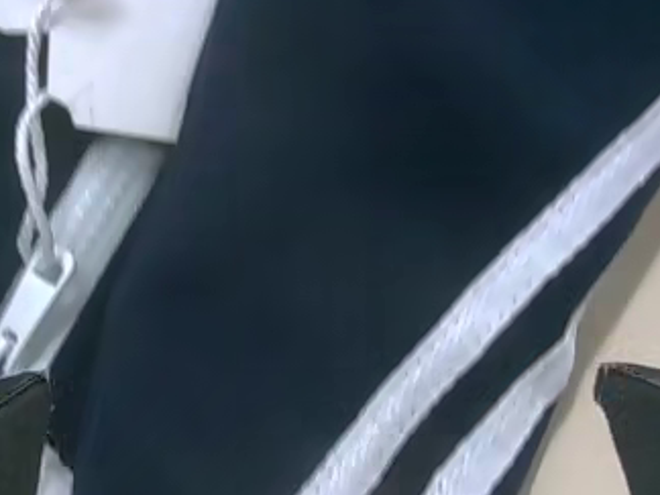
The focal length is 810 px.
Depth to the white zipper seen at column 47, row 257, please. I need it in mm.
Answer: around 139 millimetres
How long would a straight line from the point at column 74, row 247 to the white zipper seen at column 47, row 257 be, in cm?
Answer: around 0.5 centimetres
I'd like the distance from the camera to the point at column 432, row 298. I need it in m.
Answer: around 0.135 metres
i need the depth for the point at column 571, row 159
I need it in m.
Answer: around 0.148 metres
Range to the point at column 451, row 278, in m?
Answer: around 0.137 metres
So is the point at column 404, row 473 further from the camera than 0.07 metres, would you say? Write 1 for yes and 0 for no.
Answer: 1
